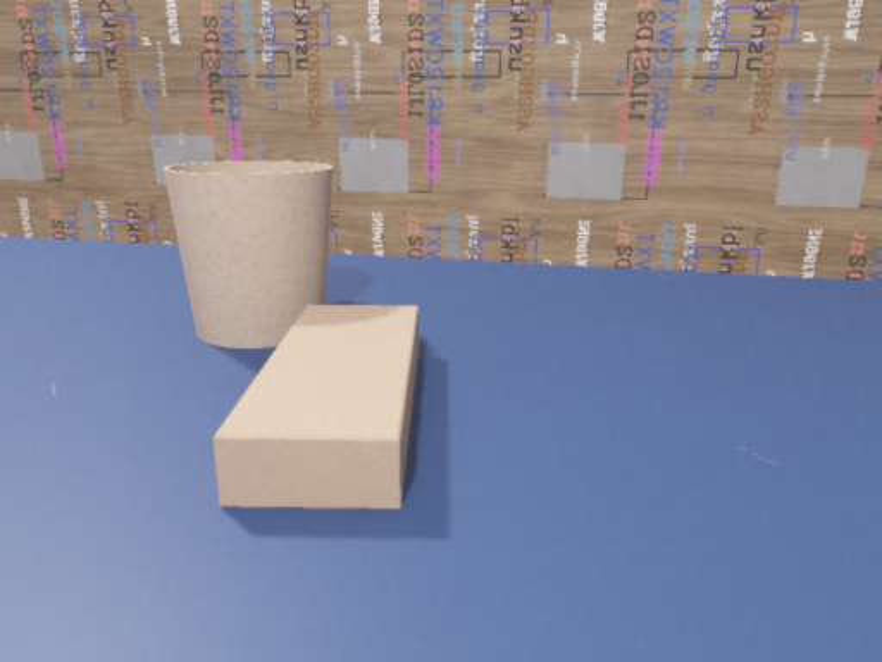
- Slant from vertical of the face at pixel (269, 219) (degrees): 5
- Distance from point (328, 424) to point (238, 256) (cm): 15
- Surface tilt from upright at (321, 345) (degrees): 90
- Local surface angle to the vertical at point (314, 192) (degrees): 5
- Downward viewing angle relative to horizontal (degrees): 18
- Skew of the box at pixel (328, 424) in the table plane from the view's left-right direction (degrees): 90
